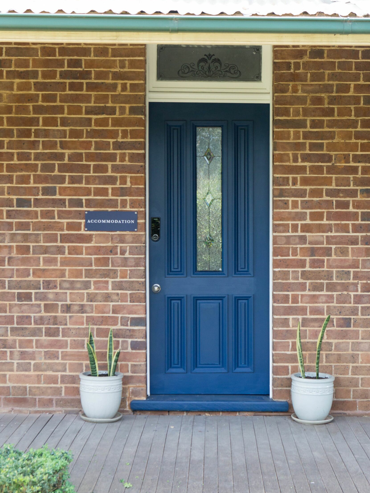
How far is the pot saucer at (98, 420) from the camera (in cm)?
452.0
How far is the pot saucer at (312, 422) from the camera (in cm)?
450.4
